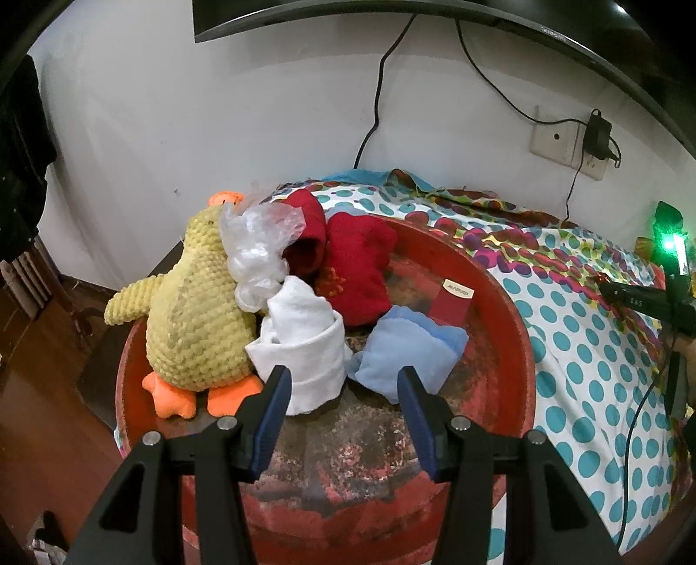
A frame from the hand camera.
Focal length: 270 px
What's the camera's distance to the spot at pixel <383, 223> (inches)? Somewhere near 9.0 in.
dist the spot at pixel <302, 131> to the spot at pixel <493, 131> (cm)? It's about 31.5 cm.
